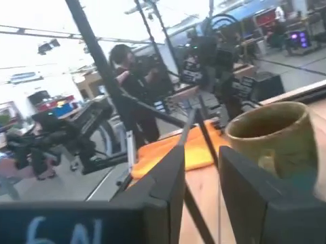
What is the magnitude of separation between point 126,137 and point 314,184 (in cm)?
65.0

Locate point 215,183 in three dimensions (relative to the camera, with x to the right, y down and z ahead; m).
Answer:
(0.111, 0.129, 0.458)

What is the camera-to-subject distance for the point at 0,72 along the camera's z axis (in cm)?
392.1

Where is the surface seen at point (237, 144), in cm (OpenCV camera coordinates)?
(8.3, 2.5, 24.0)

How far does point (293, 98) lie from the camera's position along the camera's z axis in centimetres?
66.5

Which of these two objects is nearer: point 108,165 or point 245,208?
point 245,208

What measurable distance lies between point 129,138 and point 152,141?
87 millimetres

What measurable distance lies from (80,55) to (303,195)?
482.6cm

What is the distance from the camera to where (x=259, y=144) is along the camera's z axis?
8.69 inches

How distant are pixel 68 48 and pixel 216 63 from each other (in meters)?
4.439

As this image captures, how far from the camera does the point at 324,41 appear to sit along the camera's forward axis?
3.883 m

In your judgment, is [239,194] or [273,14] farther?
[273,14]

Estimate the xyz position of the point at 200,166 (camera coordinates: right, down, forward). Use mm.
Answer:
(95, 115, 557)

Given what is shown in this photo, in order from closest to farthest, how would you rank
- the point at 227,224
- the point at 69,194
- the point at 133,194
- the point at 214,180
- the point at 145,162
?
the point at 133,194 → the point at 227,224 → the point at 214,180 → the point at 145,162 → the point at 69,194

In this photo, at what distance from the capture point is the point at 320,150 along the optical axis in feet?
1.109

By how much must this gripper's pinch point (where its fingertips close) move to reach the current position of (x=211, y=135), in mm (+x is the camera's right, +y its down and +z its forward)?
(126, 22, 546)

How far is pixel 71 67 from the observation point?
172.93 inches

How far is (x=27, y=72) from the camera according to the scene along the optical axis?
161.42 inches

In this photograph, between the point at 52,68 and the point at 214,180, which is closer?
the point at 214,180

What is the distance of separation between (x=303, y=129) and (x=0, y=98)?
15.396ft

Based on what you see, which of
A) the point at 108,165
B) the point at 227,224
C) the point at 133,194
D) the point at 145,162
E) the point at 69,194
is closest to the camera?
the point at 133,194

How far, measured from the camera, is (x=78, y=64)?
14.567ft

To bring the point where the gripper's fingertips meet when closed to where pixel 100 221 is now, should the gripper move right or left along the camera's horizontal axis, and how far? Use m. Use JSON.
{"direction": "left", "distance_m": 0.030}

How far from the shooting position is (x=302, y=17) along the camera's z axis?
3865mm

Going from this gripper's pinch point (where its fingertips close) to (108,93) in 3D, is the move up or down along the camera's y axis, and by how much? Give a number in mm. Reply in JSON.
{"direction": "up", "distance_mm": 115}

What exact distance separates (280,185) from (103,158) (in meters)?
0.911

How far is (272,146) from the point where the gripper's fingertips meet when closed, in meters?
0.141
